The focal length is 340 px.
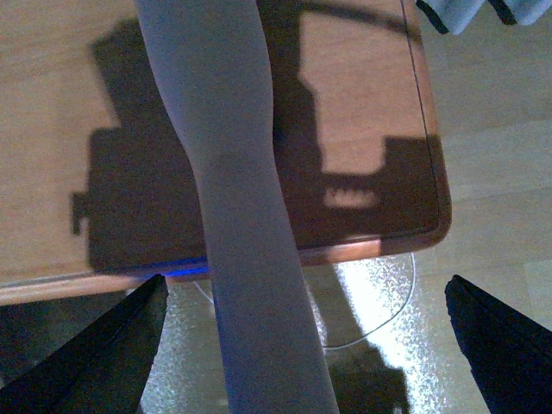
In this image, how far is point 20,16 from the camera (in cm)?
17.0

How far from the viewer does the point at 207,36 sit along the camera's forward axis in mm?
105

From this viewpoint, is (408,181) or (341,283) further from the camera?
(341,283)

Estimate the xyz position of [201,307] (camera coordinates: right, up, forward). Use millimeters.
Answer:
(-149, -194, 689)

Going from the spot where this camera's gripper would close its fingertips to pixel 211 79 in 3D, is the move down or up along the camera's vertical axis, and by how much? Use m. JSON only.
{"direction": "up", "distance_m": 0.062}

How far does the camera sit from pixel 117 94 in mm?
161

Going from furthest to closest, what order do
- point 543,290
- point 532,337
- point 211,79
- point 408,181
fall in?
point 543,290
point 408,181
point 211,79
point 532,337

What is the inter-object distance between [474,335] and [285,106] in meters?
0.11

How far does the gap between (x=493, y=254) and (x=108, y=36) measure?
0.68 meters

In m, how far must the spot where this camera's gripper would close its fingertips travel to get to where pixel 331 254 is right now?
0.05

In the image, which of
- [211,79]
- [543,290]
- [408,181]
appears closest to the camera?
[211,79]

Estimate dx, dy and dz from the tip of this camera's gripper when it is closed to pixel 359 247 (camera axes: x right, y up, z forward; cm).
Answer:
(2.7, 0.7, 4.4)

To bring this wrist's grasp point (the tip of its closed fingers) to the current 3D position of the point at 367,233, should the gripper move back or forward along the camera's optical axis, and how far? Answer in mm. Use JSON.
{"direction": "forward", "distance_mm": 43}

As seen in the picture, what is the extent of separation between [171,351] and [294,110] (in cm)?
66.8

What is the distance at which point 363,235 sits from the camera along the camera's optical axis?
5.65 inches

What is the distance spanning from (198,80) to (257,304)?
0.07 m

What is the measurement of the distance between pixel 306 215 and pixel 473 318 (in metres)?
0.07

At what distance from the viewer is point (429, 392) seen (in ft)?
2.04

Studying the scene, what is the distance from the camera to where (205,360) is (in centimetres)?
68.1

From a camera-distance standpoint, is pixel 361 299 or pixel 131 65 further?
pixel 361 299

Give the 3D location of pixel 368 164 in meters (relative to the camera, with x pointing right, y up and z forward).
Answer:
(0.039, 0.020, 0.145)

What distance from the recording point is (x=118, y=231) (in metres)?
0.16

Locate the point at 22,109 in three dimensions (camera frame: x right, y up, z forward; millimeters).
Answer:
(-124, 50, 167)

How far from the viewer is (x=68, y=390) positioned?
0.199ft

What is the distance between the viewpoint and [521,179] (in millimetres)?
616

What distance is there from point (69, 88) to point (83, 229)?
6.9 centimetres

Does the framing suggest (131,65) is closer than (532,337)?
No
